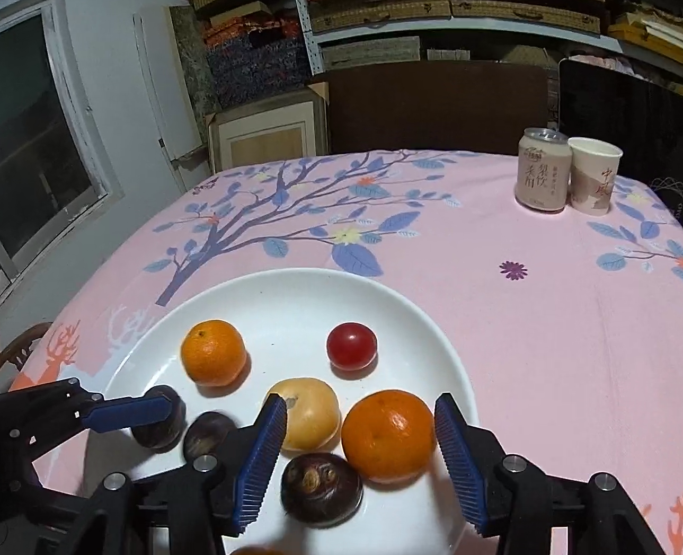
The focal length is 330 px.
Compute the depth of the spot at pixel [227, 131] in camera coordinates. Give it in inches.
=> 54.2 in.
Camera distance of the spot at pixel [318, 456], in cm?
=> About 14.2 cm.
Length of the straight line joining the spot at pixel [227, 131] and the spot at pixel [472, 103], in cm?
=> It's about 107.1 cm.
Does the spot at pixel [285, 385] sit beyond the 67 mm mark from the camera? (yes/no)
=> yes
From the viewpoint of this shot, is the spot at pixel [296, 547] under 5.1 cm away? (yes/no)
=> no
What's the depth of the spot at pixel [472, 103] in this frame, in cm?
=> That's 97.7 cm.
